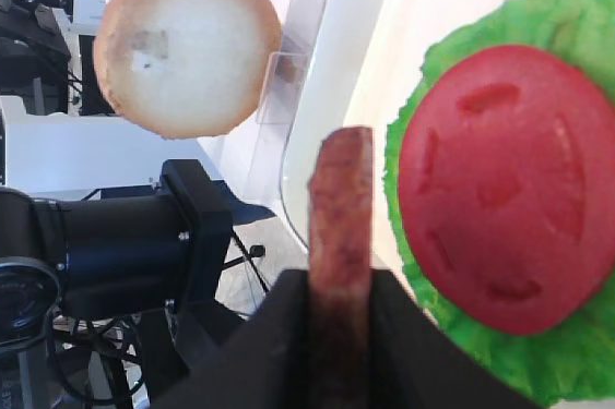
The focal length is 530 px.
| true width of the tomato slice at (517, 181) | 79 mm |
| sensor-to-tomato slice at (517, 181) distance | 154 mm |
